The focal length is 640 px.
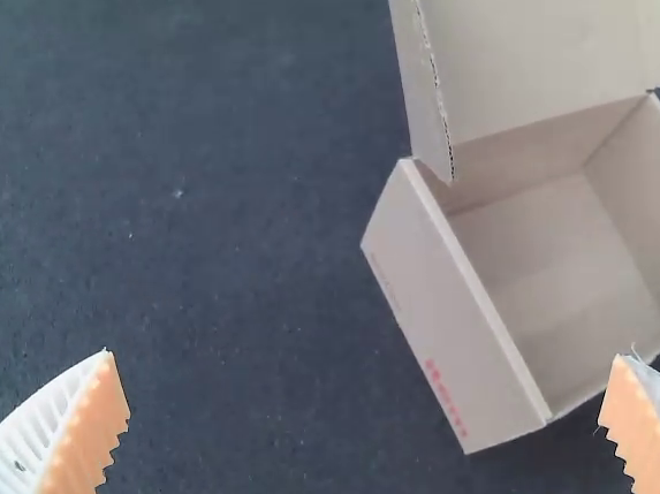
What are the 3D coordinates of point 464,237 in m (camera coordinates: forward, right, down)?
(0.355, 0.076, -0.005)

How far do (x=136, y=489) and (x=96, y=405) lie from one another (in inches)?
7.37

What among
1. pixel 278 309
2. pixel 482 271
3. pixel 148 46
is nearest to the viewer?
pixel 278 309

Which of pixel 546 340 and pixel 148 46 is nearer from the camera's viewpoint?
pixel 546 340

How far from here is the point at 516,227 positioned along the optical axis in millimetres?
364

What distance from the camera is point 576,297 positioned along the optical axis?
352 mm

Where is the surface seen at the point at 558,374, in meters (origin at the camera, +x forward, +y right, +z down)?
(0.330, 0.126, 0.071)

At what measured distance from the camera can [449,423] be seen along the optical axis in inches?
12.21

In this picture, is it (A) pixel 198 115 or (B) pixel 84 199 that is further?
(A) pixel 198 115

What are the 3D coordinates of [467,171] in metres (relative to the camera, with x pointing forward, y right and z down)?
(0.303, 0.066, -0.037)

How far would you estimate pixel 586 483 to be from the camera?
30.7 centimetres

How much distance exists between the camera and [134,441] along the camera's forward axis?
28.0 centimetres

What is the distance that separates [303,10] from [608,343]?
29.6 centimetres

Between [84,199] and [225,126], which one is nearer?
[84,199]

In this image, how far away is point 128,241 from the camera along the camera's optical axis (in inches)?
12.69

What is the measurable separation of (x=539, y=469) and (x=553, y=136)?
17.7 centimetres

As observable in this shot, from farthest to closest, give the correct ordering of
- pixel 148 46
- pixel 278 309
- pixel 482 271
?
pixel 148 46
pixel 482 271
pixel 278 309

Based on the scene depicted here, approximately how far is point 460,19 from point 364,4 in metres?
0.200

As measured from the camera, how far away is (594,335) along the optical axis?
344 millimetres

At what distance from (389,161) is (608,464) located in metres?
0.220

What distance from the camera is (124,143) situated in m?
0.346

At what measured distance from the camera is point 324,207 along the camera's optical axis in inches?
13.77

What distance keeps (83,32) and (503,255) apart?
310 millimetres
